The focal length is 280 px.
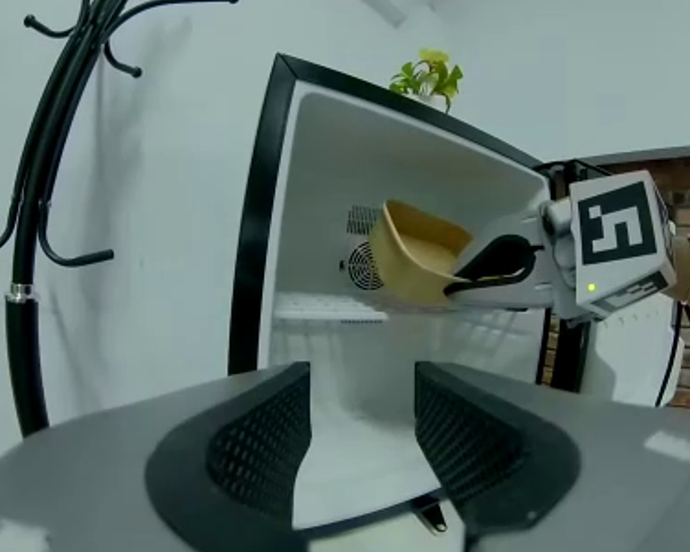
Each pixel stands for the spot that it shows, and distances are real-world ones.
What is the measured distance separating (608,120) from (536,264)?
762 mm

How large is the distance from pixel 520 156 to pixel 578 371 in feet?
1.019

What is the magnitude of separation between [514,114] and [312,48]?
2.275 ft

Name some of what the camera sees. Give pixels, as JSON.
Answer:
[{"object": "container", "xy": [415, 253]}]

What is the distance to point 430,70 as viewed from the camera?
1.054 ft

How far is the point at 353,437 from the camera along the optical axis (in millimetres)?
393

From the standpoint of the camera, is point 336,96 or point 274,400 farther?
point 336,96

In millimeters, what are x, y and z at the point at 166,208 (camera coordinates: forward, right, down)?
(528, -385, -134)

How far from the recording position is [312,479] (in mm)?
297

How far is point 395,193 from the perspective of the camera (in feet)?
1.476

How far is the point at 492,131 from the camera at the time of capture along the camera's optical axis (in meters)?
0.790

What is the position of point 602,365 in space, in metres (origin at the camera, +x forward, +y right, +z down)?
(0.288, 0.347, 0.138)

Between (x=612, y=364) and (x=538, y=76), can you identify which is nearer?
(x=612, y=364)

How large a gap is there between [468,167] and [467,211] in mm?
155

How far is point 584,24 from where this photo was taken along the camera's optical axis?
0.469 meters

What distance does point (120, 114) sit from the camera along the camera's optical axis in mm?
455

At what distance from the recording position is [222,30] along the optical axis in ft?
1.739

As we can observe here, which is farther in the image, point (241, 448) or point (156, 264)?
point (156, 264)
